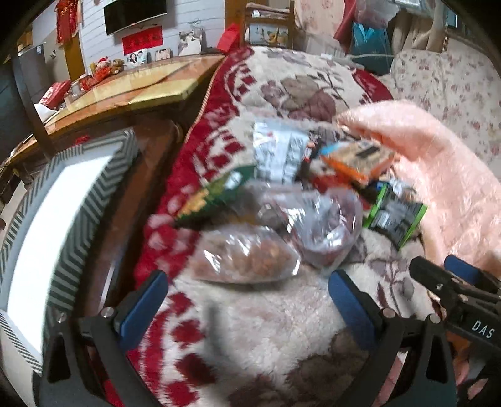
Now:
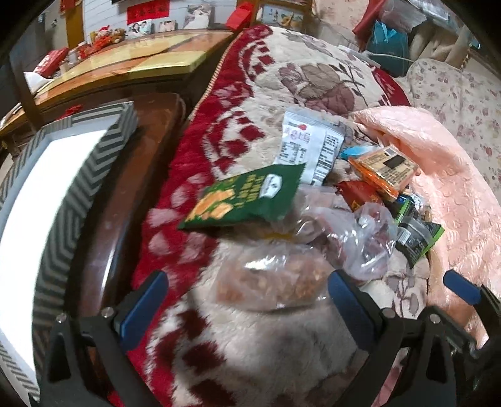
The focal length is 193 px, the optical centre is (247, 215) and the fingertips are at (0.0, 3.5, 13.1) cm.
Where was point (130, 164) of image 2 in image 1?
[133, 183]
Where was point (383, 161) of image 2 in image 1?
[355, 154]
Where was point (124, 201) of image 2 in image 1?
[128, 211]
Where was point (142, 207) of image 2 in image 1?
[143, 215]
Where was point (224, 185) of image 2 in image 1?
[205, 188]
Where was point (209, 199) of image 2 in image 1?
[192, 200]
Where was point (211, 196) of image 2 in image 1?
[194, 198]
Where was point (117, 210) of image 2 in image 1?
[123, 218]
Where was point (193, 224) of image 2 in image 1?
[181, 221]
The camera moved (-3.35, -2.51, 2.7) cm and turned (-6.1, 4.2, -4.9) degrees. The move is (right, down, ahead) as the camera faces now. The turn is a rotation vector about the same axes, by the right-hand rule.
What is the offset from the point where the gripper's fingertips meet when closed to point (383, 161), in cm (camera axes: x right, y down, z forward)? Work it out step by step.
In image 1: (355, 154)
Lens distortion: too large to triangulate
Depth by eye ~ 17.9 cm
Right of the camera ~ 15.9 cm
Down from the camera ~ -6.4 cm
Offset = (right, down, depth) - fingertips = (15.9, -6.4, 17.9) - (0.0, 3.5, 13.1) = (15.9, -9.9, 4.8) cm
Would closing now pinch that exact spot? no
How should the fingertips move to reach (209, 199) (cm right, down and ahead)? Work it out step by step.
In image 1: (192, 200)
Lens distortion: small
Corrected for the turn = (192, 200) rotated by (6.1, -4.2, 4.9) degrees = (178, 173)
Parallax in x = 178 - 209 = -31 px
Pixels from centre = 178 - 247 = -69 px
Depth = (focal length * move right - pixels from centre * move ahead) / parallax = (193 * (-3.35) - (-69) * 2.7) / (-31) = (-646.55 - (-186.3)) / (-31) = -460.25 / (-31) = 14.8 cm
Right of the camera ~ -3.1 cm
Down from the camera ~ -1.3 cm
Offset = (right, down, depth) - fingertips = (-3.1, -1.3, 14.8) - (0.0, 3.5, 13.1) = (-3.1, -4.8, 1.7) cm
Would closing now pinch that exact spot? no
